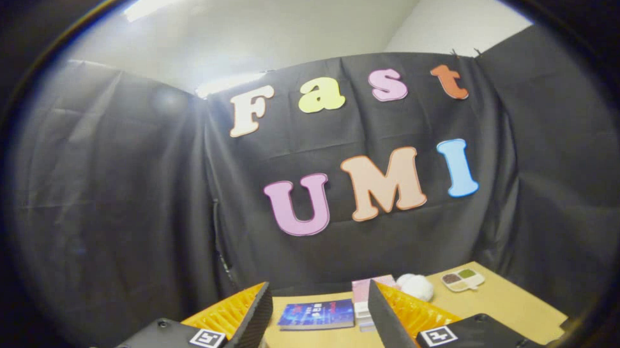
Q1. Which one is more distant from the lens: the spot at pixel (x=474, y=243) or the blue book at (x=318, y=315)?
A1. spot at pixel (x=474, y=243)

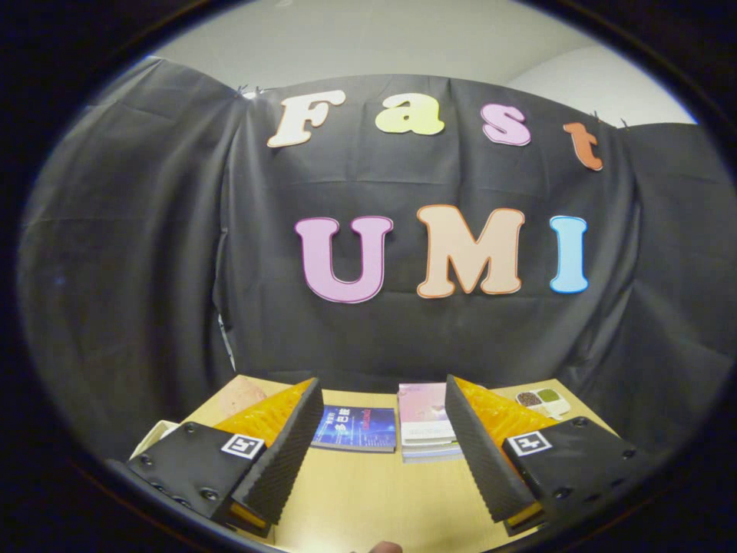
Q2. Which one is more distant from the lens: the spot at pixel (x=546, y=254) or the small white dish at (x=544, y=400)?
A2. spot at pixel (x=546, y=254)

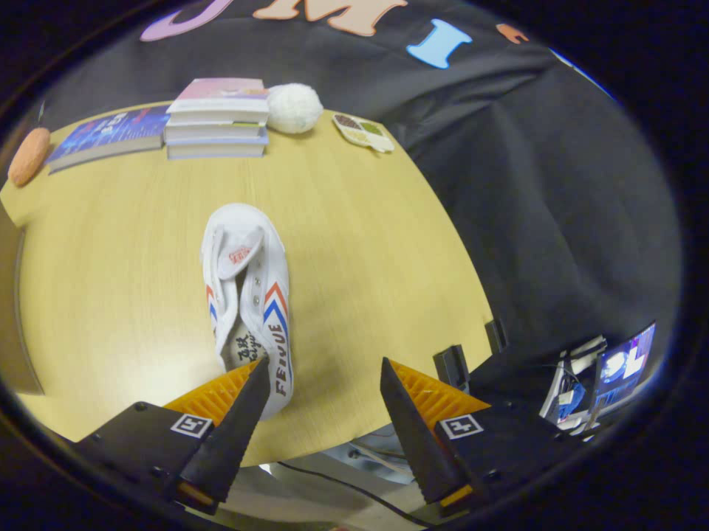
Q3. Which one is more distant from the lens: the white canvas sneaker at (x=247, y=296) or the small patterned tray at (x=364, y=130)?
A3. small patterned tray

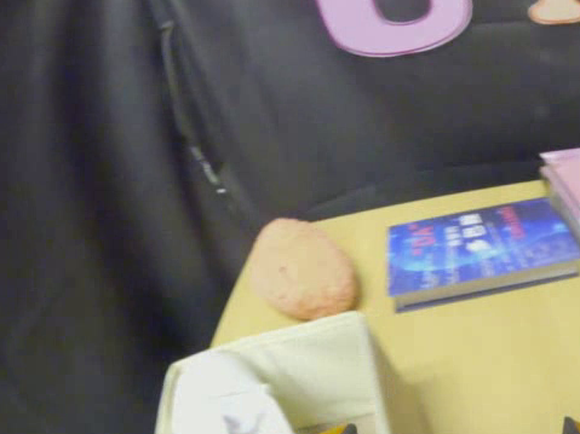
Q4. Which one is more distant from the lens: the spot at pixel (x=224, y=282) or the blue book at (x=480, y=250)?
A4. spot at pixel (x=224, y=282)

